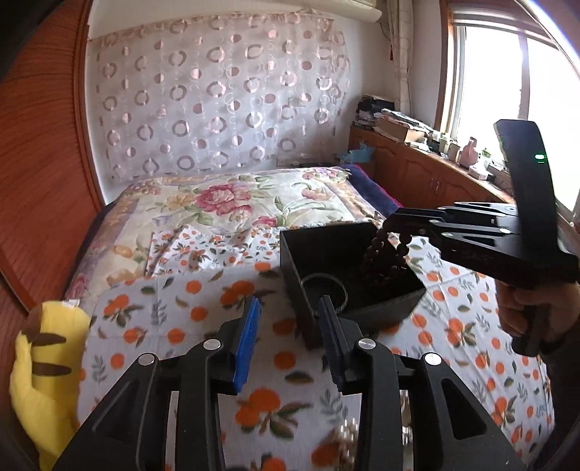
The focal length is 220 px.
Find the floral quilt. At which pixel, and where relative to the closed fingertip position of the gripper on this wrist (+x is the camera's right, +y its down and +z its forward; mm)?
[225, 203], offset (-293, -233, 848)

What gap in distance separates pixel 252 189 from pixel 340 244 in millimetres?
891

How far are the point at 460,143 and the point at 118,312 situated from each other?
6.727 feet

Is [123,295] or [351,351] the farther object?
[123,295]

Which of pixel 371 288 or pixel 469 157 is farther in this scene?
pixel 469 157

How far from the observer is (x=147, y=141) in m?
1.47

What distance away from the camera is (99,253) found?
559 millimetres

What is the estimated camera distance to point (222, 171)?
1894mm

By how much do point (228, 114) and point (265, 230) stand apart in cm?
137.7

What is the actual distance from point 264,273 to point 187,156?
1846 mm

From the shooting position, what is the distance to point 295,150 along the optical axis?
77.17 inches

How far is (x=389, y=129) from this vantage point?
5.027 ft

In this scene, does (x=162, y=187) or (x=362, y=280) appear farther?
(x=162, y=187)

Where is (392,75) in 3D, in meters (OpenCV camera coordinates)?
(1.010, -1.682, 1.532)

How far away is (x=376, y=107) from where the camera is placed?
1627 millimetres

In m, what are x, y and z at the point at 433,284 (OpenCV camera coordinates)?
(0.211, 0.056, 0.276)

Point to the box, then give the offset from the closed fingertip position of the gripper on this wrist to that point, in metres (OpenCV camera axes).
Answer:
(377, 261), offset (0.097, -0.019, 0.102)

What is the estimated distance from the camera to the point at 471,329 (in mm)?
210

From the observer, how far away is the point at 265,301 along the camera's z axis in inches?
9.89
